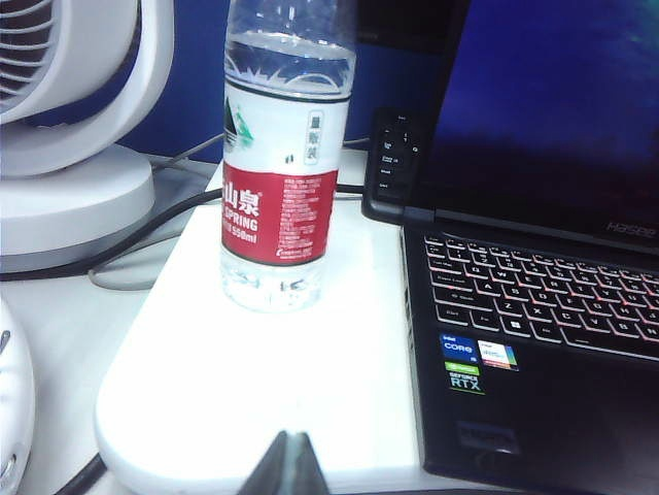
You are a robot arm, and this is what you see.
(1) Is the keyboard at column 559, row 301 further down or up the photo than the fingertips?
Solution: up
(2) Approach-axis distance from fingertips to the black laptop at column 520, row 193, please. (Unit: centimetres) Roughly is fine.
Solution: 28 centimetres
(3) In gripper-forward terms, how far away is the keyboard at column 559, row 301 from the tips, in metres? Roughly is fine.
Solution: 0.19 metres
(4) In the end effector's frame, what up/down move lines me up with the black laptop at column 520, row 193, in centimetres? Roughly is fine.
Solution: 6 centimetres down
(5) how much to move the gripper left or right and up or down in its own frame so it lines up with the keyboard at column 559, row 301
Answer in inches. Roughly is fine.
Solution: 6 inches right; 4 inches down
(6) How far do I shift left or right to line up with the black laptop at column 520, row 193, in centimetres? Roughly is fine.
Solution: 15 centimetres right
